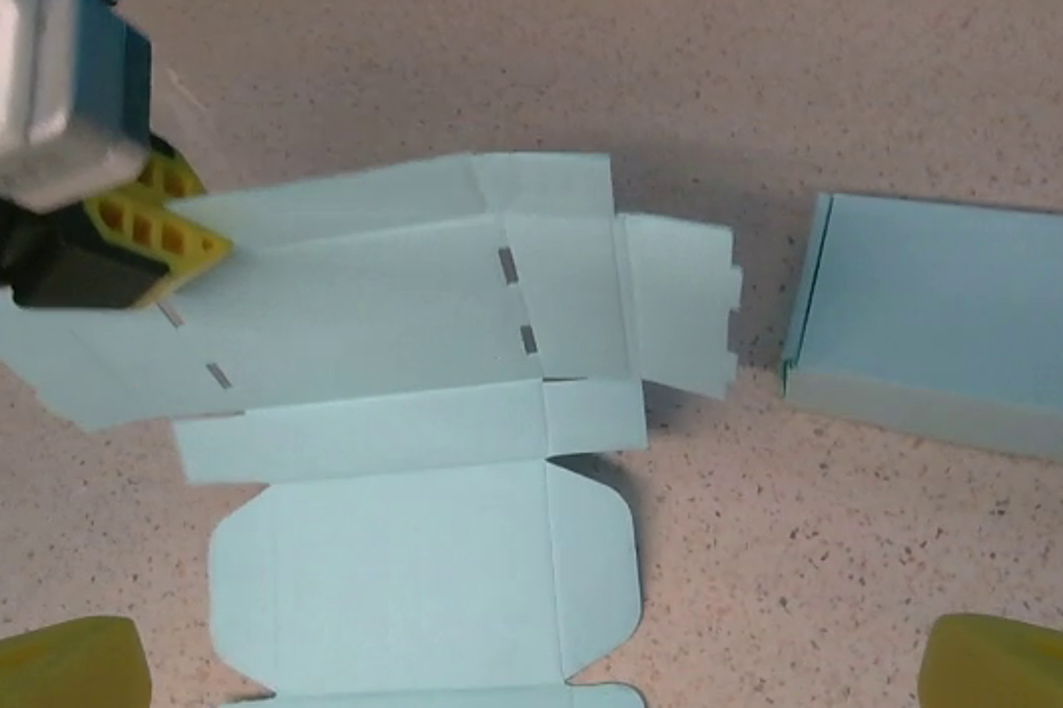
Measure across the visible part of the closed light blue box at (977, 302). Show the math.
Real span ≈ 11.1 cm
Edge pixels: (964, 444), (987, 207)
Span in the image = √((987 - 964)² + (444 - 207)²) = 238 px
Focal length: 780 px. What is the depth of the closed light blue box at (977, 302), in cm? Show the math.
Depth = focal length · real span / span in the image = 780 · 11.1 / 238 = 36.4 cm
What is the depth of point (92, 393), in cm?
35.2
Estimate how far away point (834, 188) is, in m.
0.442
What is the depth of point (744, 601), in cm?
34.8
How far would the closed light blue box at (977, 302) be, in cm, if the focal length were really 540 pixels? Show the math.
Depth = focal length · real span / span in the image = 540 · 11.1 / 238 = 25.2 cm
